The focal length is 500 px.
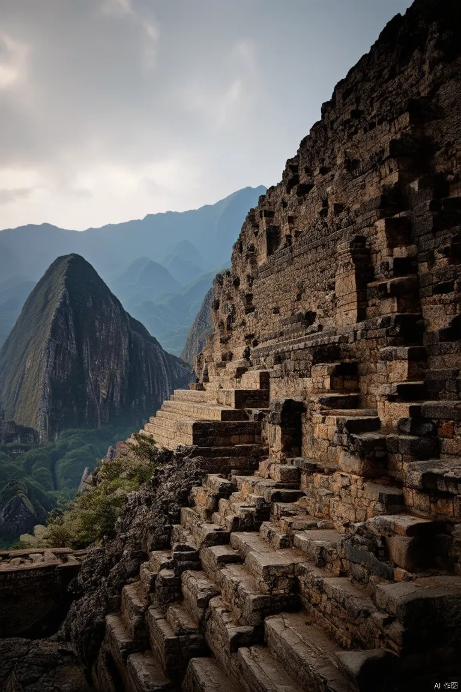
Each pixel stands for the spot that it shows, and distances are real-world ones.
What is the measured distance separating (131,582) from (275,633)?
4.95 meters

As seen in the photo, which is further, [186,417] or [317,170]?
[317,170]

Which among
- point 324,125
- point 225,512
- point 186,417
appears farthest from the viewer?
point 324,125

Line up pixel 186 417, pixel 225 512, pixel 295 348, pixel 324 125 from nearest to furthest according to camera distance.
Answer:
pixel 225 512, pixel 295 348, pixel 186 417, pixel 324 125

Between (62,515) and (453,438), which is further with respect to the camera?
(62,515)

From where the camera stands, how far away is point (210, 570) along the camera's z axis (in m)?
7.98

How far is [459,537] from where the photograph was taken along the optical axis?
549 cm

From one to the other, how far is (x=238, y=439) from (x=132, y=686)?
506 centimetres

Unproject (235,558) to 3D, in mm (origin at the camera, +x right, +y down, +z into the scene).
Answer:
(70, 3295, 7711)

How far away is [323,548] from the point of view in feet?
21.5

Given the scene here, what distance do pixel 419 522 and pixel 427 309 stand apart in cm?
414

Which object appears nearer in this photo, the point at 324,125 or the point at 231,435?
the point at 231,435

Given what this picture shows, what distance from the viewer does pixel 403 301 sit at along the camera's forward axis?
896 centimetres

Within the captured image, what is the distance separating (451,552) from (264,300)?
12.8 m

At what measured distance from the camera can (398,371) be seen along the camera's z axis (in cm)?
816

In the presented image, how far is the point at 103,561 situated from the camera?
11422 mm

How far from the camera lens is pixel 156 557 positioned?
9.40m

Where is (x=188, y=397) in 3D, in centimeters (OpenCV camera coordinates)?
(-157, 193, 1869)

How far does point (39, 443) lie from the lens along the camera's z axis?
72188mm

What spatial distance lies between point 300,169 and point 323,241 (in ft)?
27.7

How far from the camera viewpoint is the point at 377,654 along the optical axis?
15.7ft

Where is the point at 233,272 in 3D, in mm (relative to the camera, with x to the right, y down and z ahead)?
(152, -4134, 28000)

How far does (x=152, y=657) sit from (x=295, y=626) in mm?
3408
